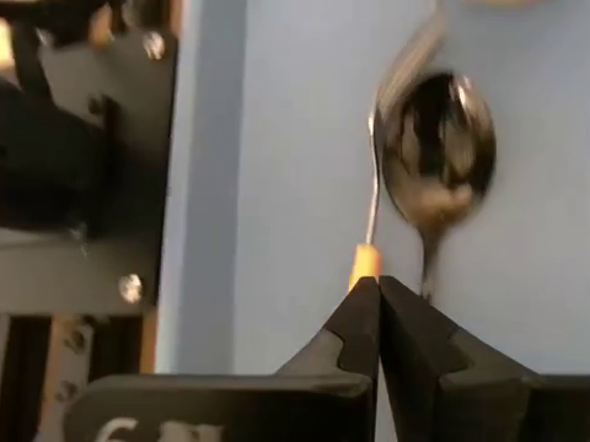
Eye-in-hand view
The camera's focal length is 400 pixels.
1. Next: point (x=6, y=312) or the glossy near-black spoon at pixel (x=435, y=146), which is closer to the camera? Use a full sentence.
Between point (x=6, y=312) and the glossy near-black spoon at pixel (x=435, y=146), the one closer to the camera is the glossy near-black spoon at pixel (x=435, y=146).
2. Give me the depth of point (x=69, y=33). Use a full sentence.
By my estimate, point (x=69, y=33) is 19.6 cm from the camera.
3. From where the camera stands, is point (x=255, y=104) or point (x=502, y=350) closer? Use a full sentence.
For point (x=255, y=104) versus point (x=502, y=350), closer to the camera is point (x=502, y=350).
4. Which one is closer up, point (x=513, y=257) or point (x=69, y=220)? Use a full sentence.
Comparing point (x=513, y=257) with point (x=69, y=220), the nearer to the camera is point (x=513, y=257).
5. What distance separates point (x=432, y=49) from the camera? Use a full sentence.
The estimated depth of point (x=432, y=49) from the camera is 15.2 cm.
